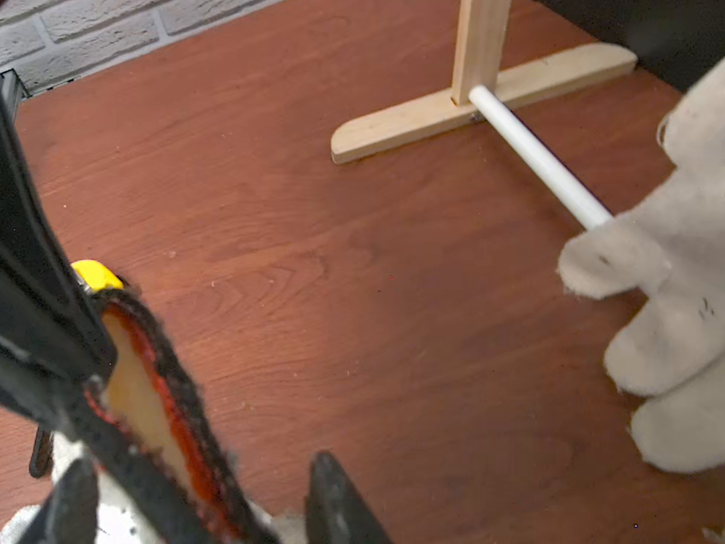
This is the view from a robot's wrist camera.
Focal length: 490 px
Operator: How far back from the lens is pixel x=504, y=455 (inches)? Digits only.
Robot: 10.8
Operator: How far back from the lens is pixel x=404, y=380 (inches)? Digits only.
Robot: 11.5
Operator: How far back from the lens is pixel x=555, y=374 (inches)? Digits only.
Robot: 11.6
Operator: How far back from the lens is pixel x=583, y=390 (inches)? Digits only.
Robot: 11.4
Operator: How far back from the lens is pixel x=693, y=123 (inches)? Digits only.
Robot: 7.8
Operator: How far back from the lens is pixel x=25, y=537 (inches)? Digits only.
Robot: 2.6
